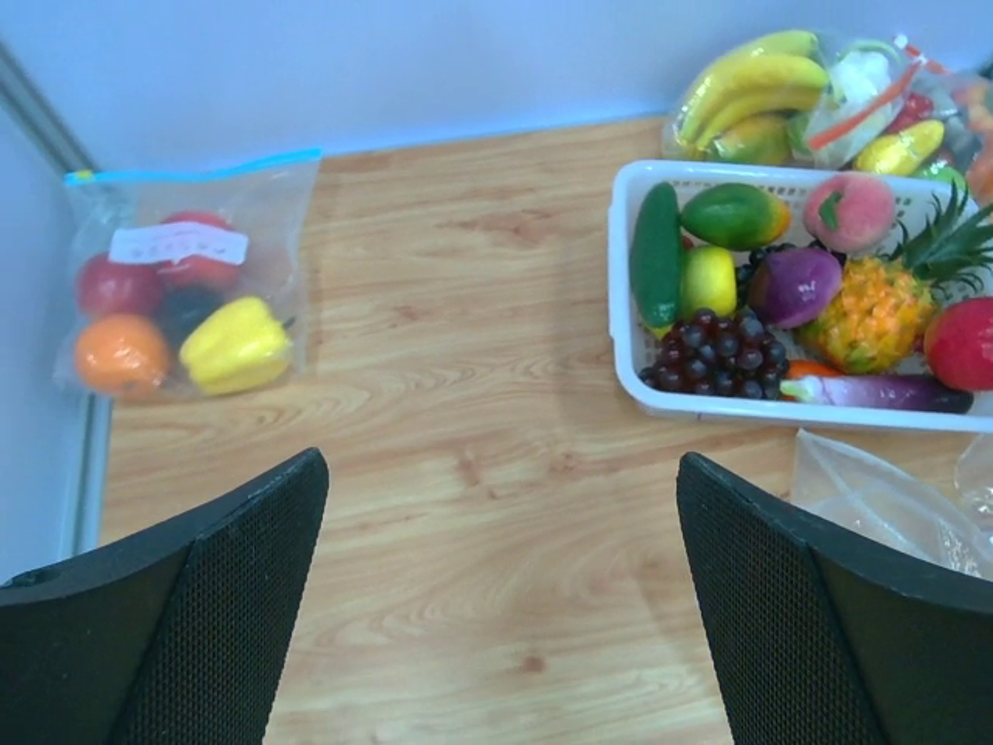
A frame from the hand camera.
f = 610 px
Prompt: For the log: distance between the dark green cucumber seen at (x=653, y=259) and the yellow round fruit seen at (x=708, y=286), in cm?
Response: 5.8

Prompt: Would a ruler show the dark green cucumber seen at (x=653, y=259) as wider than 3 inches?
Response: no

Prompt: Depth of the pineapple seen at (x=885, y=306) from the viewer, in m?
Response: 0.513

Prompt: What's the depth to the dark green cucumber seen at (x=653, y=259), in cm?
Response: 52.1

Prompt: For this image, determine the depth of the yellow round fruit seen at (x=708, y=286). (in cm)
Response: 53.6

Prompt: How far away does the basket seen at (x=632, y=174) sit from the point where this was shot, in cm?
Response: 57.6

